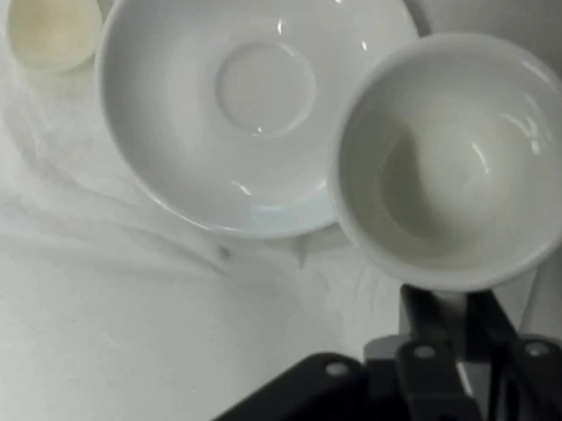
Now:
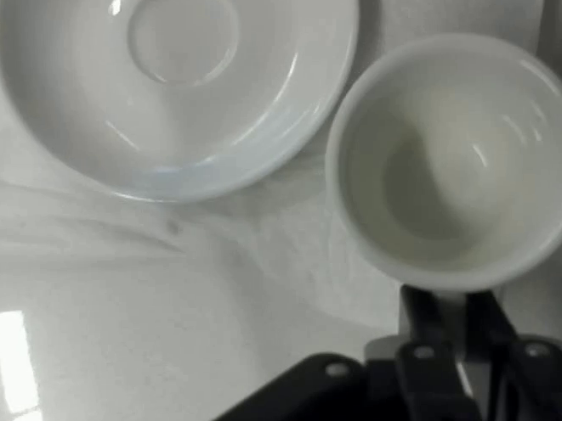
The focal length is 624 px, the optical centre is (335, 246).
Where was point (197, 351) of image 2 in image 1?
[227, 366]
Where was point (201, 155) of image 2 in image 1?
[265, 198]
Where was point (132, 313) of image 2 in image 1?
[174, 322]
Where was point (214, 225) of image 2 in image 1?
[261, 258]
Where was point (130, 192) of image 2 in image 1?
[199, 219]
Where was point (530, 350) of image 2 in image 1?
on the gripper
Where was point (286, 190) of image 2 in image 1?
[331, 241]
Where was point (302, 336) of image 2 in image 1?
hidden
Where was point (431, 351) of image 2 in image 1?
on the gripper
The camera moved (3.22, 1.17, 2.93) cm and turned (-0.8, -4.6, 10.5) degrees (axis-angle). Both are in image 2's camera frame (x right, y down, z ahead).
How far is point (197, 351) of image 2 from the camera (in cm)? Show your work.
Same point in image 1: (227, 366)
Lens distortion: small
With the camera's turn undone = (227, 366) rotated by (0.8, 4.6, -10.5) degrees = (300, 369)
Shift in x = 300 - 197 = 103 px
Pixels from centre = 300 - 335 = -35 px
Depth = (focal length * move right - pixels from centre * move ahead) / shift = (624 * 3.22 - (-35) * 2.93) / 103 = (2009.28 - (-102.55)) / 103 = 2111.83 / 103 = 20.5 cm
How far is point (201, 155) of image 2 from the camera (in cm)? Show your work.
Same point in image 1: (265, 198)
Lens distortion: small
With the camera's turn undone = (265, 198) rotated by (0.8, 4.6, -10.5) degrees = (307, 199)
Shift in x = 307 - 201 = 106 px
Pixels from centre = 307 - 335 = -28 px
Depth = (focal length * move right - pixels from centre * move ahead) / shift = (624 * 3.22 - (-28) * 2.93) / 106 = (2009.28 - (-82.04)) / 106 = 2091.32 / 106 = 19.7 cm
